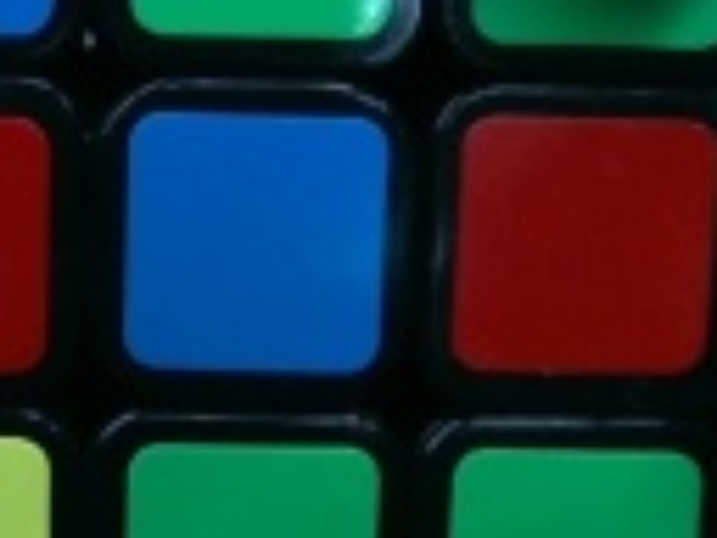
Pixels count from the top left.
> Quick one: depth of the cube near [243, 210], in inches?
3.1 inches, roughly.
> Estimate how far from the lens pixel [378, 406] is. (in inches)
Approximately 3.3 inches.
> Is pixel [58, 501] more than 1.8 inches from where the picture was taken? Yes or no?
yes
